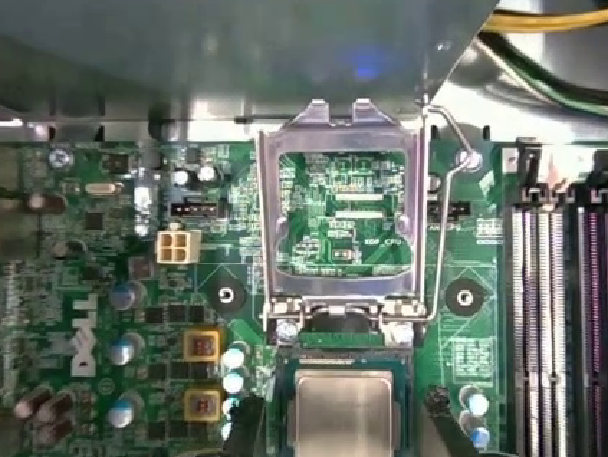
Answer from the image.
need distance the green motherboard near (66, 260) to the point at (413, 245)
Answer in cm. Format: JSON
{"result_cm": 11.1}
need distance the point at (62, 400) to the cpu near (342, 424)
Answer in cm. Format: JSON
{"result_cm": 8.8}
need distance the point at (528, 398) to the point at (549, 127)
Answer in cm. Format: JSON
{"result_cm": 8.6}
need distance the point at (219, 401) to the point at (247, 348)
Answer in cm. Format: JSON
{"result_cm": 1.8}
